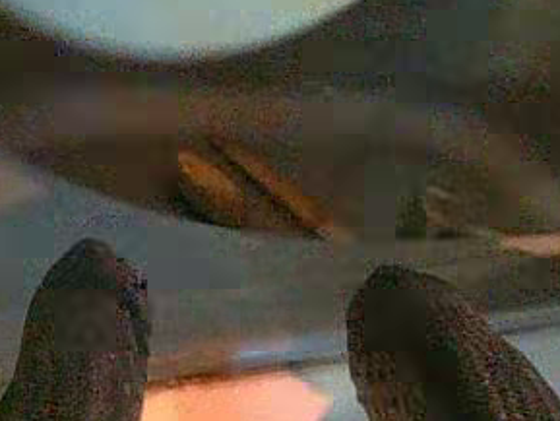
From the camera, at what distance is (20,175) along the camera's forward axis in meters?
0.18

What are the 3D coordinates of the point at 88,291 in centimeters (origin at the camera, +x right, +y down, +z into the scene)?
(-2.2, 1.0, 8.8)

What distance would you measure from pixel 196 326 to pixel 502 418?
0.293ft

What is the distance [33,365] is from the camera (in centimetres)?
7.4

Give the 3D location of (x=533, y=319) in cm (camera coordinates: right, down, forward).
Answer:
(5.7, 2.5, 18.3)

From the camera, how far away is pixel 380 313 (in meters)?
0.10

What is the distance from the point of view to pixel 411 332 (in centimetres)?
8.8

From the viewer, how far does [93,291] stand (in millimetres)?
88

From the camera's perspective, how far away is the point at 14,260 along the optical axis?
15.8cm

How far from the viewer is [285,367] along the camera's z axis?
0.508 feet

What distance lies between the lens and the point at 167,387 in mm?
145

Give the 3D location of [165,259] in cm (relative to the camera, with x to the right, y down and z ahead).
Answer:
(-2.5, 1.1, 16.9)

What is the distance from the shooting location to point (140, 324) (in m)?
0.09
